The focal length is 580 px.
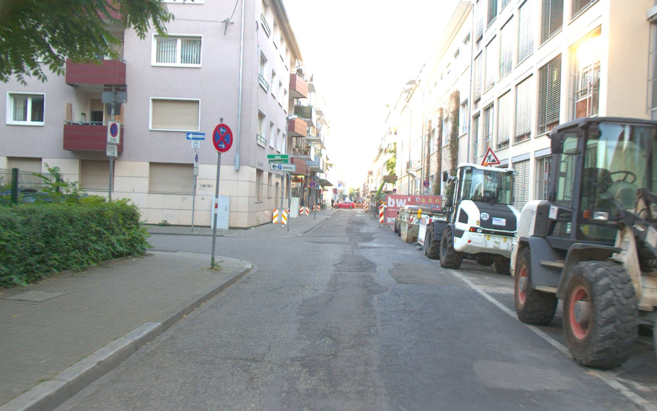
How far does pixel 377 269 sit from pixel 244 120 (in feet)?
45.4

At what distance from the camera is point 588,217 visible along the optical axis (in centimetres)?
667

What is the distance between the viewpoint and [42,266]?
9177mm

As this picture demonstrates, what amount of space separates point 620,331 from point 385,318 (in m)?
3.51

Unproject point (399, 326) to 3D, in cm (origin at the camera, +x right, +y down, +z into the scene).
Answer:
(96, 154, 781)

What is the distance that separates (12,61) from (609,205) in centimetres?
1081

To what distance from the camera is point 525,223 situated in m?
8.81

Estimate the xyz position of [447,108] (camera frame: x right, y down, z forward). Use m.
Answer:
(8.00, -6.26, 39.05)

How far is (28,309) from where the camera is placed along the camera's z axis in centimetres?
770

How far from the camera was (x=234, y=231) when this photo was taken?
86.7ft

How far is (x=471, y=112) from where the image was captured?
3408 centimetres

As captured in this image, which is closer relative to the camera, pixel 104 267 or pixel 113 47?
pixel 113 47

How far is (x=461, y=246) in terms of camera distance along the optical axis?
44.5 ft

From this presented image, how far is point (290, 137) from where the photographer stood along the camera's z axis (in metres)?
42.2

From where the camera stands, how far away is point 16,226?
8.64 m

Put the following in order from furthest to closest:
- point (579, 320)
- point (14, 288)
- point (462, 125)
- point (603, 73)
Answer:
point (462, 125) > point (603, 73) > point (14, 288) > point (579, 320)

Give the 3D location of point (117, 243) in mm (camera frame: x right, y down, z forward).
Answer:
(-4291, 738, 11901)

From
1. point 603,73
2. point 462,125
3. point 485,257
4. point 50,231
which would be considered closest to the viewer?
point 50,231

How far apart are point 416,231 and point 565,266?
48.6 ft

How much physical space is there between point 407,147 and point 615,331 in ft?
230

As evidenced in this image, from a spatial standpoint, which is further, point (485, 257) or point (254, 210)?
point (254, 210)

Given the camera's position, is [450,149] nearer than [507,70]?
No

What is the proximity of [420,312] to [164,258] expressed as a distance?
8.90m
